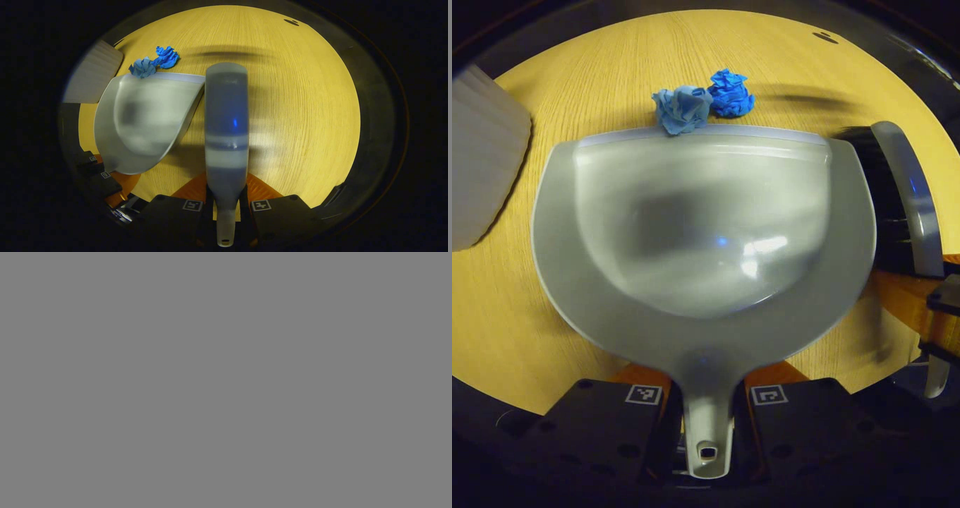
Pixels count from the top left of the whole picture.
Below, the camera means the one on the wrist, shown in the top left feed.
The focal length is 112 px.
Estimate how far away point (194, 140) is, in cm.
13.8
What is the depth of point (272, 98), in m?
0.128
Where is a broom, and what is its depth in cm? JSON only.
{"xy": [227, 122], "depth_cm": 7.8}
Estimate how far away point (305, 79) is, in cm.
12.3
